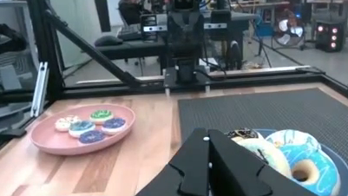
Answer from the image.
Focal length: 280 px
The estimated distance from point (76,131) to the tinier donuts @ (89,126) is 2.5 cm.
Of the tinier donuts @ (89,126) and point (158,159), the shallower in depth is point (158,159).
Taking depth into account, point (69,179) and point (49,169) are 5.2 cm apart.
